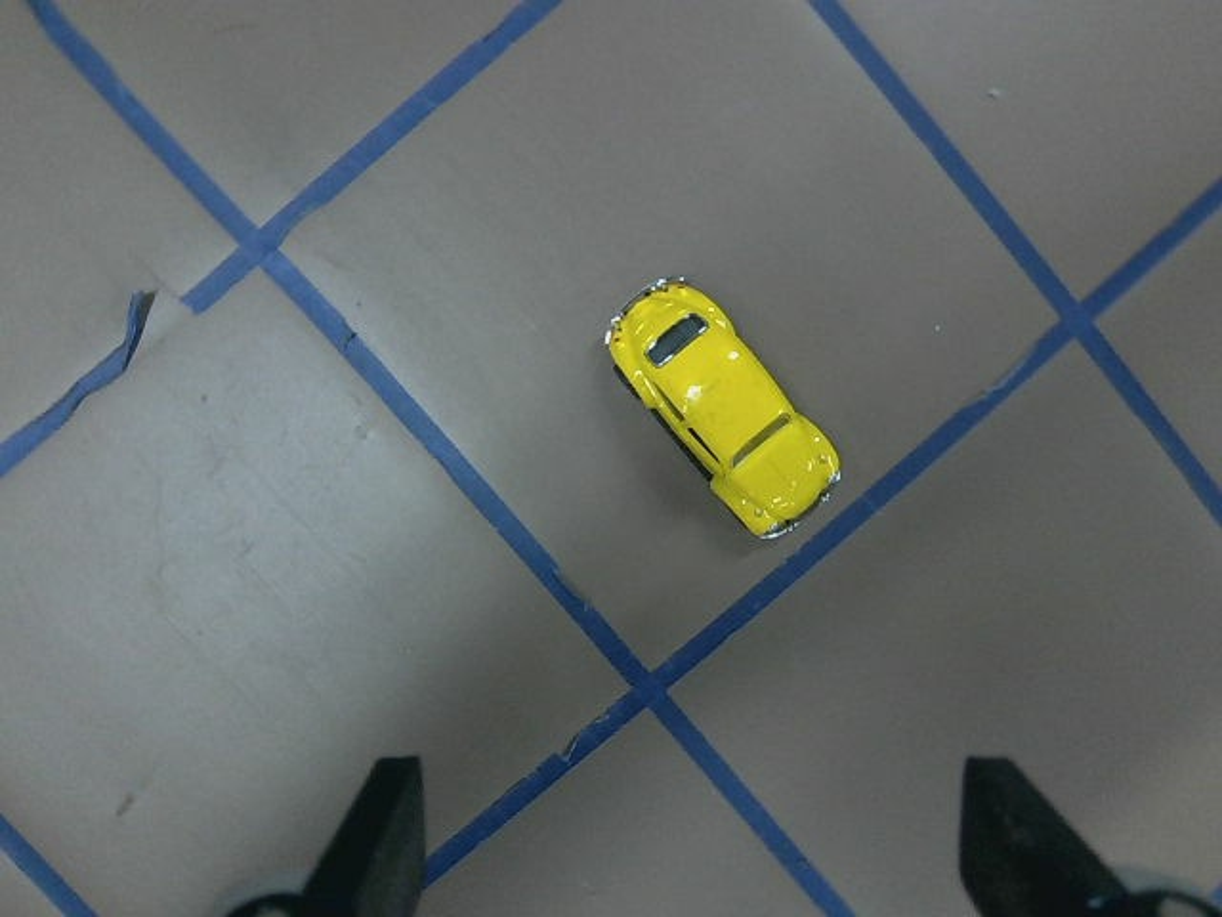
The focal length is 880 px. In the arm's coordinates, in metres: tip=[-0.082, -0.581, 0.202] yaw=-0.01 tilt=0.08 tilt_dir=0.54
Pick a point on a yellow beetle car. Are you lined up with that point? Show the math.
Yellow beetle car: pixel (766, 459)
Where the gripper would land: (613, 565)
Error right in the picture ≈ 0.060 m
Error up in the picture ≈ 0.046 m
Picture right, in the arm's axes = (cos(yaw), sin(yaw)) = (cos(-0.01), sin(-0.01)) = (1.000, -0.010)
Picture up, in the arm's axes = (-sin(yaw), cos(yaw)) = (0.010, 1.000)
Move = error right × picture right + error up × picture up = 0.060 × (1.000, -0.010) + 0.046 × (0.010, 1.000) = (0.060, 0.045) m
Goal = tip + move = (-0.082, -0.581) + (0.060, 0.045) = (-0.022, -0.536) m
Distance to move = √(0.060² + 0.045²) = 0.075 m
Lined up (within 0.02 m)? 0.075 ≥ 0.02, so no
